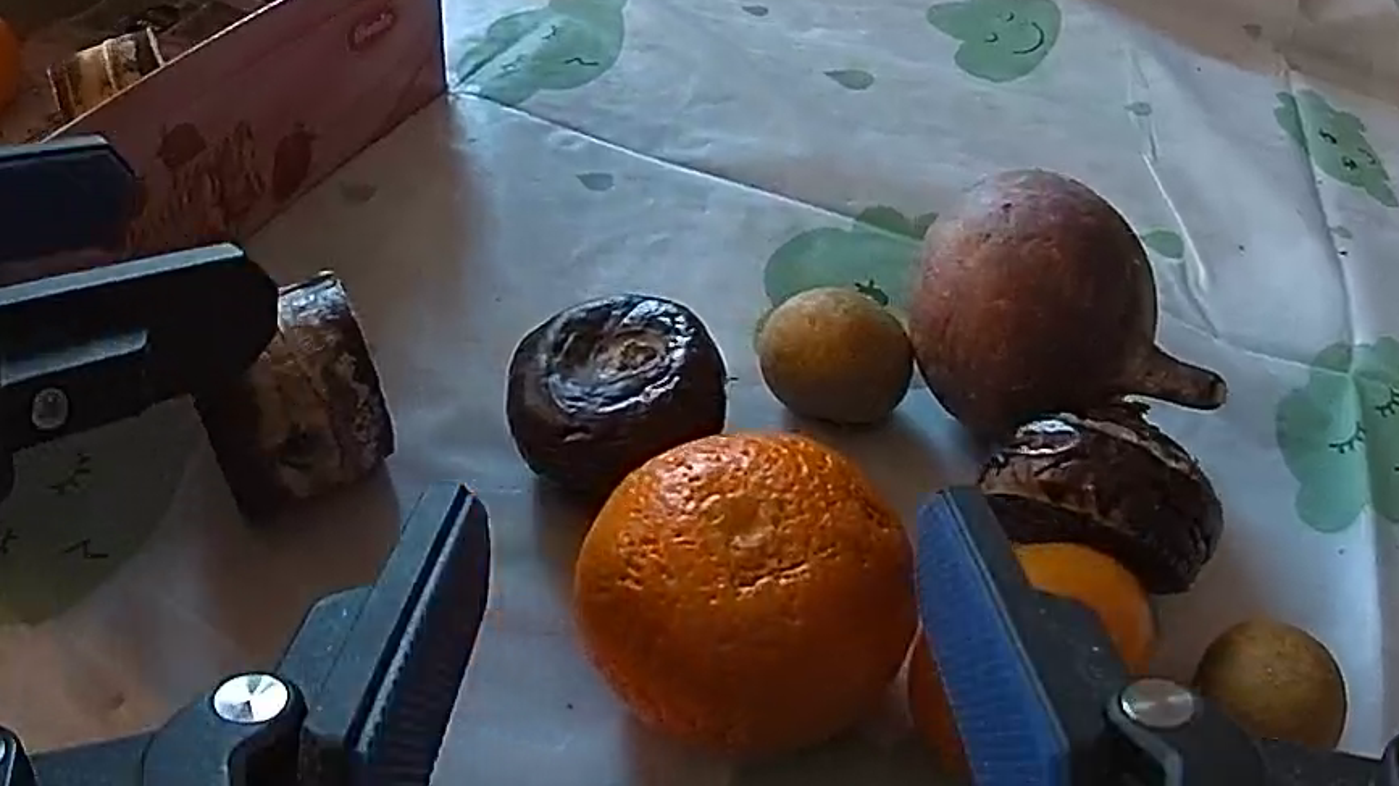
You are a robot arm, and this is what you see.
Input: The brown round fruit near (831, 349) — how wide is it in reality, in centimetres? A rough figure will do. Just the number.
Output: 3
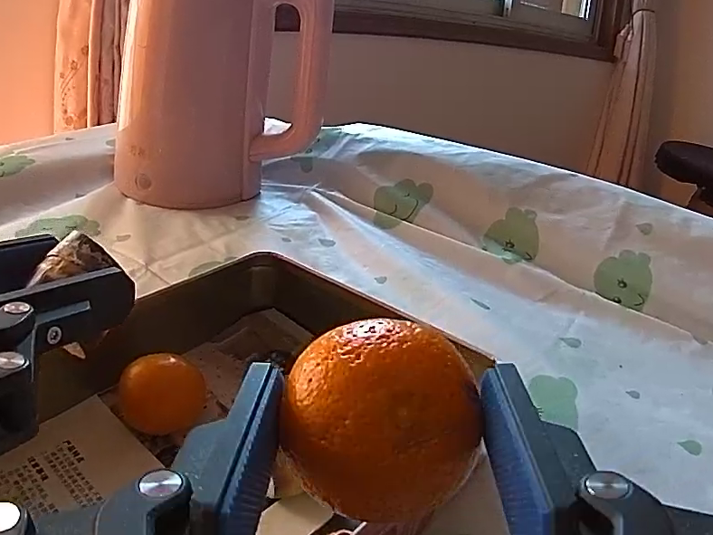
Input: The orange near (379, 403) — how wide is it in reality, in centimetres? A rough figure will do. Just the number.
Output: 4
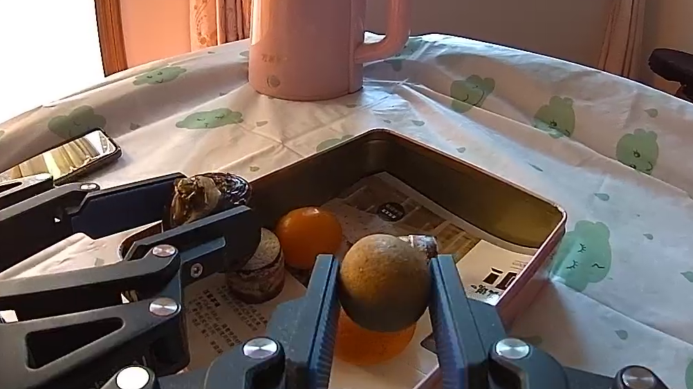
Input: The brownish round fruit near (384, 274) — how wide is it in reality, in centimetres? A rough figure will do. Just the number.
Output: 2
